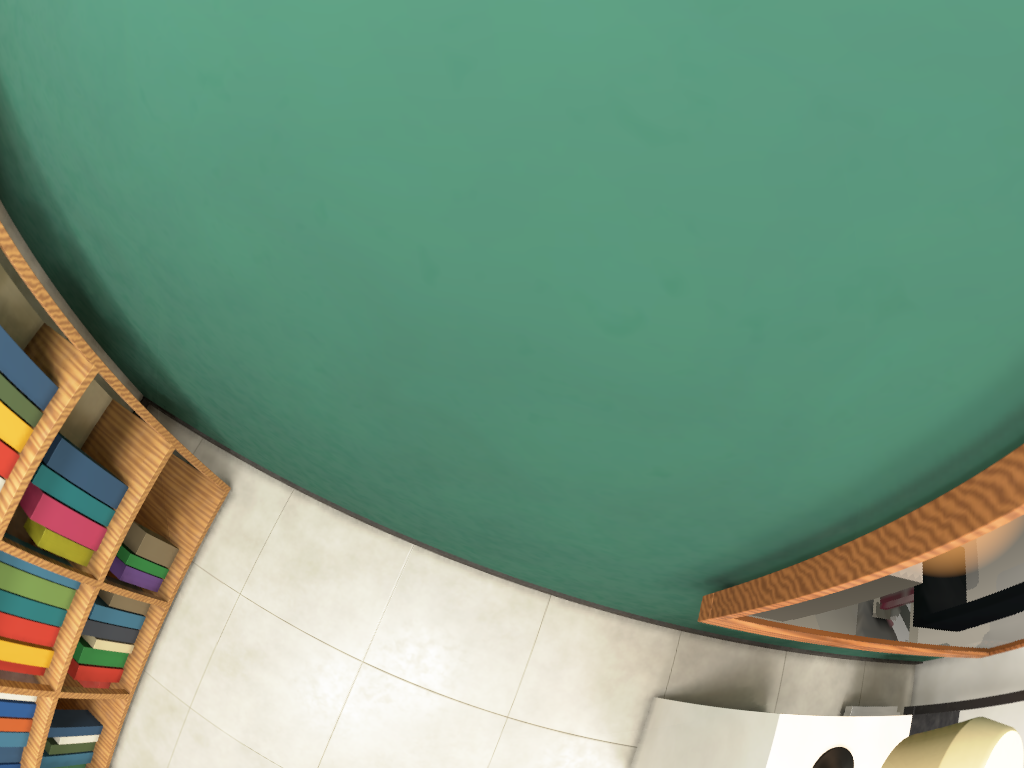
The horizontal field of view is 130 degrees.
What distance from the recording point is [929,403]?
0.348 metres

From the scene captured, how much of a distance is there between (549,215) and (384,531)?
5.503ft

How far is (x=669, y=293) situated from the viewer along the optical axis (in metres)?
0.390

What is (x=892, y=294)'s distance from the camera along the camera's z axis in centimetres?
28.7

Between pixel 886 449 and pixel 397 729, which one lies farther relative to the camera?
pixel 397 729

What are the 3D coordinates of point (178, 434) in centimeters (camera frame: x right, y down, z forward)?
(-169.8, 25.7, 185.4)

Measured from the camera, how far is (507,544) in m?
1.271

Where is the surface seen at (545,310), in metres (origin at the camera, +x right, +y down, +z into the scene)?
(0.035, -0.076, 0.464)

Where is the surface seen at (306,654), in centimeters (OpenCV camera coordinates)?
(-81.3, 107.1, 143.6)

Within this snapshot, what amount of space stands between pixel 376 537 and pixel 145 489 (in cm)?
95.4

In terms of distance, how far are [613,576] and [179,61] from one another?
4.750 ft

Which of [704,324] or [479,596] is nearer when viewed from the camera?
[704,324]

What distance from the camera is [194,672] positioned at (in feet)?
4.208

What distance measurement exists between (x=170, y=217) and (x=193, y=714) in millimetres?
1918

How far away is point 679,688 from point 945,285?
1870mm

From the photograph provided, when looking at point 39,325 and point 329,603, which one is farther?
point 329,603

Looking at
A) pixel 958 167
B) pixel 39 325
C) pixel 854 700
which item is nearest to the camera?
pixel 958 167

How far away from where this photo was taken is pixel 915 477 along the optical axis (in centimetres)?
44.2

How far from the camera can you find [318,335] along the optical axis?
0.667 m

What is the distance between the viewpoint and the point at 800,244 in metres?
0.298

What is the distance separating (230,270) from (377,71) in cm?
46.2

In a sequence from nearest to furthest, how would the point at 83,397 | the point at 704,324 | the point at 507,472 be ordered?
the point at 704,324
the point at 507,472
the point at 83,397

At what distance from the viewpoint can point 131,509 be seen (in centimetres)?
114.5
